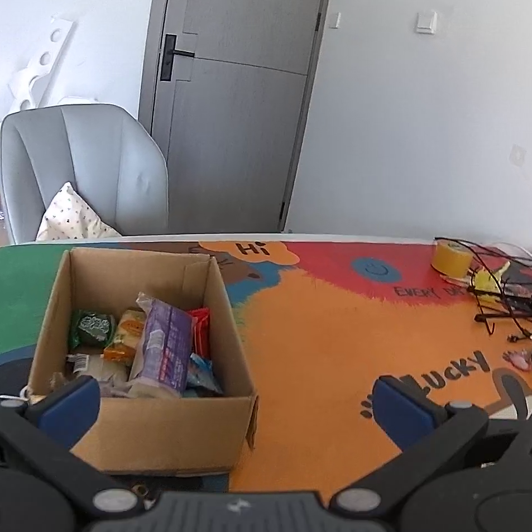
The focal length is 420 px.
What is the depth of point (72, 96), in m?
1.72
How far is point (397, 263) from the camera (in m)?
0.76
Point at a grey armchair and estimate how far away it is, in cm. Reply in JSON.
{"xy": [95, 148], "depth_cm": 98.7}
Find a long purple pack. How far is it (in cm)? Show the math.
Position in the image: (166, 340)
Opposite edges: (140, 342), (191, 347)
Apparent size = sqrt((191 - 140)^2 + (347 - 342)^2) = 51 px
True size ≈ 4.4 cm
Distance = focal length * true size / apparent size = 420 * 4.4 / 51 = 36.2 cm
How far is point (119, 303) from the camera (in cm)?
43.9
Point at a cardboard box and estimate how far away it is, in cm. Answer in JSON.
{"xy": [185, 435], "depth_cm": 27.6}
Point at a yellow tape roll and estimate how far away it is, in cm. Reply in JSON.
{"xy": [452, 259], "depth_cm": 73.0}
